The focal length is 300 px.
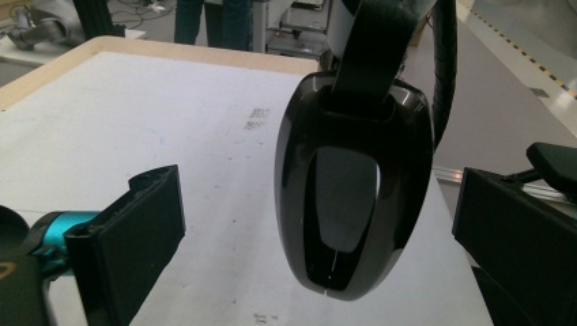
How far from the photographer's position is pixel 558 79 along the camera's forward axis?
2.12 meters

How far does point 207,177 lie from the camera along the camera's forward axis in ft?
0.97

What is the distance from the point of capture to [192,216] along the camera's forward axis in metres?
0.26

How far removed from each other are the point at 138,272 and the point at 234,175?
0.23 metres

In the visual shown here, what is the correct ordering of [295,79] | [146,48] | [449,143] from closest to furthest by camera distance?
[295,79]
[146,48]
[449,143]

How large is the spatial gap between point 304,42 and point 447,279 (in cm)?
225.5

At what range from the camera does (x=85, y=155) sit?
303 mm

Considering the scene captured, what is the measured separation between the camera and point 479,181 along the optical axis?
0.287 feet

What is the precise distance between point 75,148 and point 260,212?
21.3 cm

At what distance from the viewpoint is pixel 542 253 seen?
66mm

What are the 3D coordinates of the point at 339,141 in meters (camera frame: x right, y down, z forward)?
(0.013, -0.006, 0.077)

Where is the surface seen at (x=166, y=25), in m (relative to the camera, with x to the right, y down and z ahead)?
(-0.993, -1.125, 2.387)

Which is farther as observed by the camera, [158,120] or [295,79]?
[295,79]

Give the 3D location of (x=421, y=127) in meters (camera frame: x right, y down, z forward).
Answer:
(0.033, -0.009, 0.074)

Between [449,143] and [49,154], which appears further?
[449,143]

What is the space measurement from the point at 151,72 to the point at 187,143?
19.2 centimetres

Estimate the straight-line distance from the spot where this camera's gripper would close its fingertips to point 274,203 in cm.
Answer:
16.9

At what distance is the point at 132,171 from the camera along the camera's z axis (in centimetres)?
29.1

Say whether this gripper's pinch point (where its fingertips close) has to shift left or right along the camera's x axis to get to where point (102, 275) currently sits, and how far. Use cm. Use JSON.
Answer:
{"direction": "left", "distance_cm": 4.5}

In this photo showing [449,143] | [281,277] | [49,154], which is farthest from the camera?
[449,143]

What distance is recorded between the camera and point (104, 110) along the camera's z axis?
0.36 metres

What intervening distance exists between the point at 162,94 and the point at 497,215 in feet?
1.35

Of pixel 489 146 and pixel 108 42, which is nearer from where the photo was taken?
pixel 108 42

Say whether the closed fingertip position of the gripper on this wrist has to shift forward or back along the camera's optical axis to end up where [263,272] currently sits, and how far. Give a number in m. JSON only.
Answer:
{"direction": "forward", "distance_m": 0.111}

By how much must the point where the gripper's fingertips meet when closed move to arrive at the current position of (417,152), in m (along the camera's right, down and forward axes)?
(0.023, -0.010, -0.038)

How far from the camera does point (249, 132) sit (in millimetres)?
356

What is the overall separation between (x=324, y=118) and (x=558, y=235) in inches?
2.25
